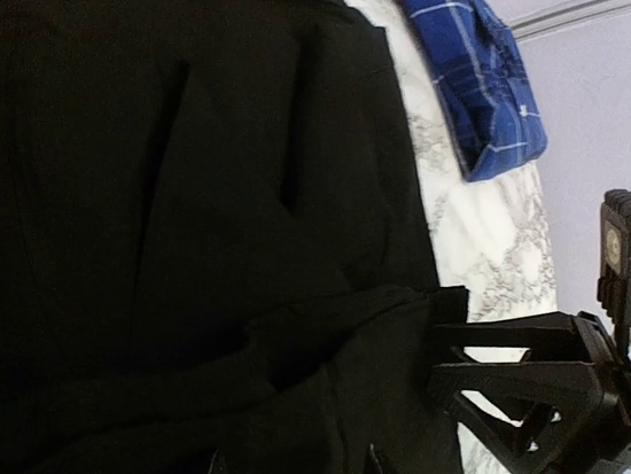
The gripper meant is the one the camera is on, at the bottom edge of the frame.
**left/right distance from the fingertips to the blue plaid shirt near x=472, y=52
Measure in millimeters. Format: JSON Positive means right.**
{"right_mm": 136}

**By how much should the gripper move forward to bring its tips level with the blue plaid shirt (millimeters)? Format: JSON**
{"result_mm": 227}

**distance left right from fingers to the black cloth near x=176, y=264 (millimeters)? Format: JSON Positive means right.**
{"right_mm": -35}

